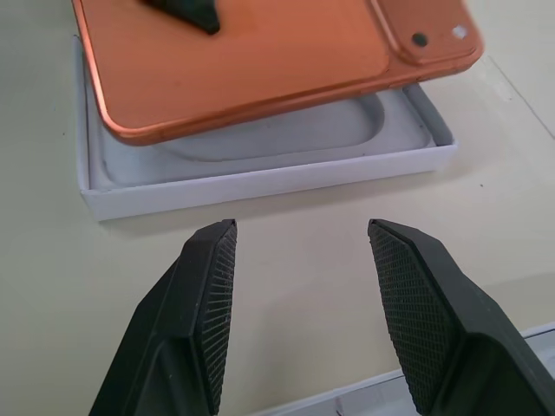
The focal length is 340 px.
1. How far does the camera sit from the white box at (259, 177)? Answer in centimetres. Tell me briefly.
About 15.3 cm from the camera.
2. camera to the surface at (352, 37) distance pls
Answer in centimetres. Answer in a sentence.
That's 15.1 cm.
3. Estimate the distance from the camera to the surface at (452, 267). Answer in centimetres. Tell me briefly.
7.0 cm from the camera.
